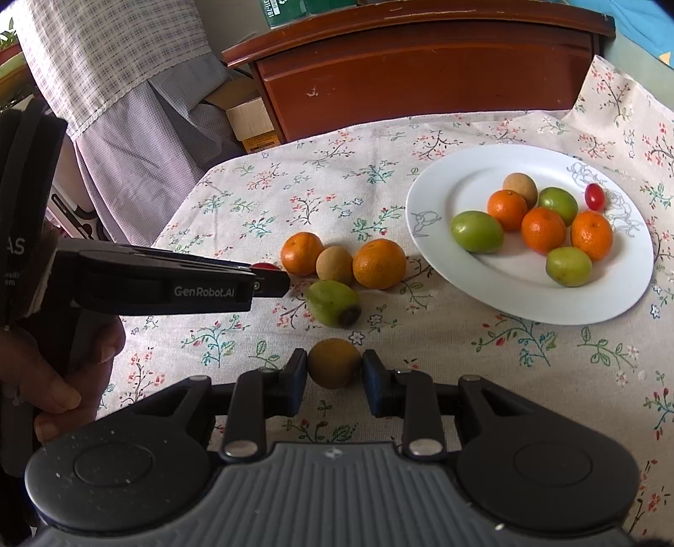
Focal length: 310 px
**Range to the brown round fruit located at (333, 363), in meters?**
approx. 0.134 meters

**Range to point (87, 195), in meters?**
approx. 0.579 meters

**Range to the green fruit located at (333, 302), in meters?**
approx. 0.180 meters

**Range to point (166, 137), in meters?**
approx. 0.473 meters

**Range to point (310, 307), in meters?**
approx. 0.189 meters

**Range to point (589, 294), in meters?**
approx. 0.142 meters

